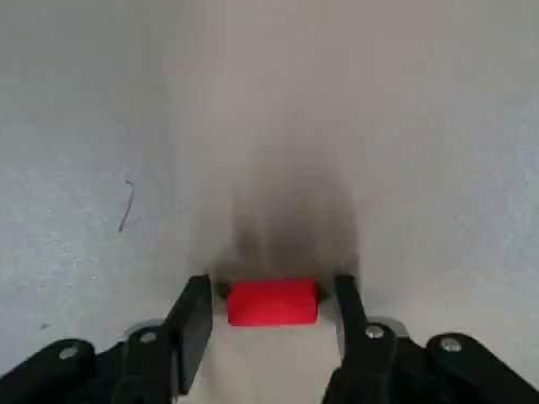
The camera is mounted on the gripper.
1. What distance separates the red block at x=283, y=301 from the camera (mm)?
145 mm
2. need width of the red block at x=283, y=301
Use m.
0.015 m
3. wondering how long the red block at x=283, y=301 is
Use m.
0.032 m
